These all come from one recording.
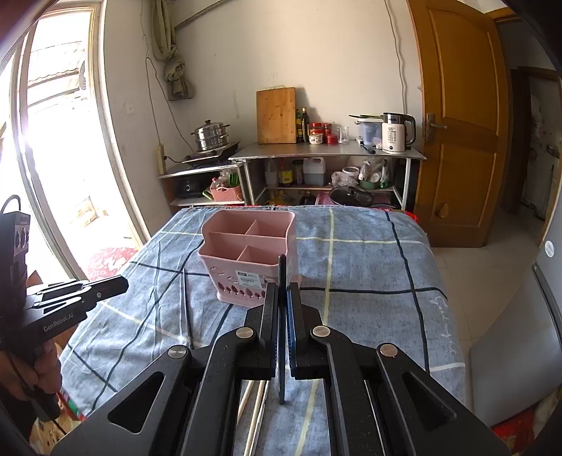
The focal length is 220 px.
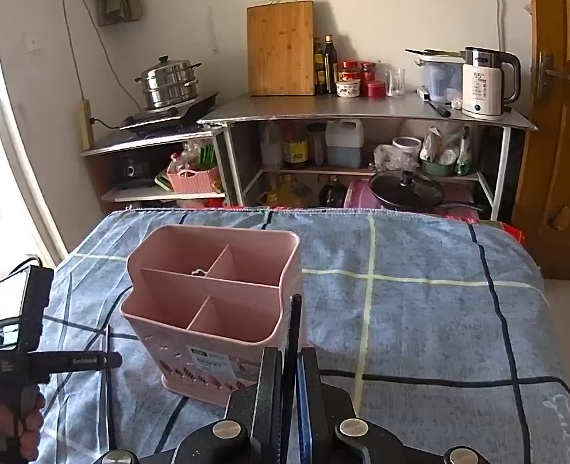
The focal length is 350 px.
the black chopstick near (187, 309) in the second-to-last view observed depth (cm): 36.9
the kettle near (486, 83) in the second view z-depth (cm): 93.5
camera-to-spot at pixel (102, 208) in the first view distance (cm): 283.3
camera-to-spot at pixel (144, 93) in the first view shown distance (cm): 111.8
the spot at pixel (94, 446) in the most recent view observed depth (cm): 26.8
